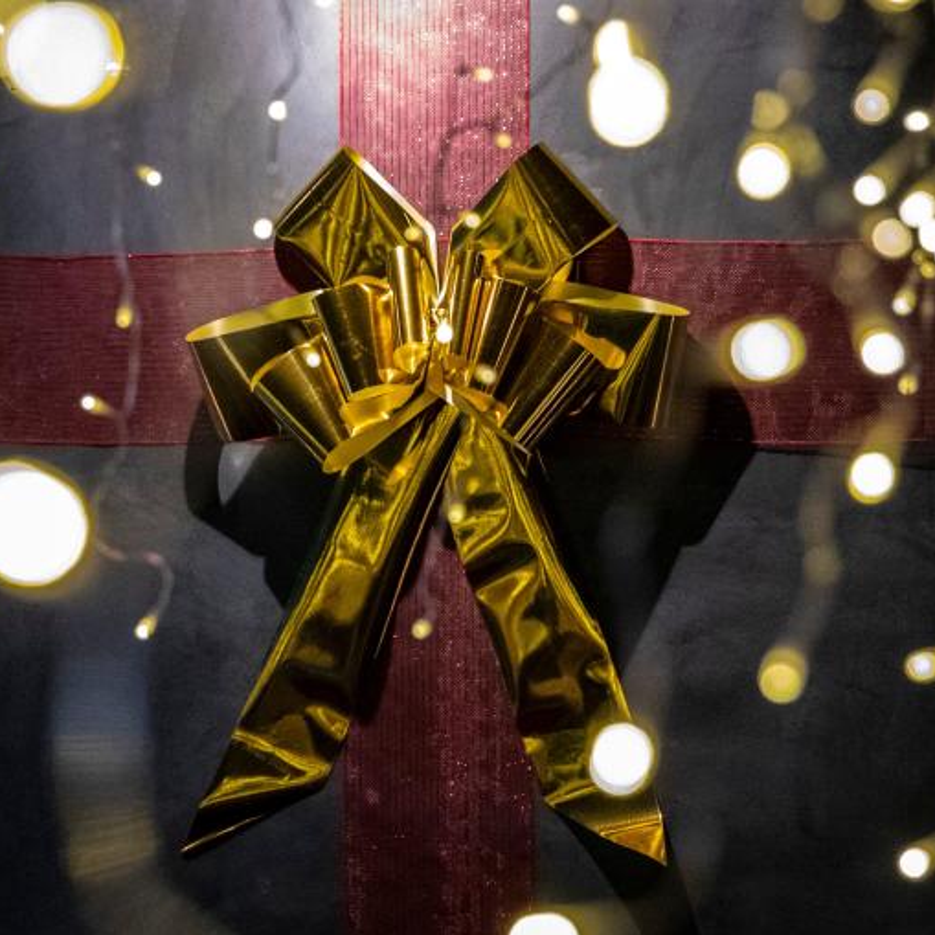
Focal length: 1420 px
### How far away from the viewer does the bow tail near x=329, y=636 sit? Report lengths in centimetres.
89.8 centimetres

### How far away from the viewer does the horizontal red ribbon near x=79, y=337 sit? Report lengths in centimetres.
93.2 centimetres

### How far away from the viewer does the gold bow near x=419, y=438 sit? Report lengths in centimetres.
90.3 centimetres

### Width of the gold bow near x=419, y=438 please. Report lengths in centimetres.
27.3 centimetres

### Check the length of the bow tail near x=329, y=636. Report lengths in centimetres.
32.4 centimetres

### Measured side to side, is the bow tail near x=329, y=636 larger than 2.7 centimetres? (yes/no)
yes

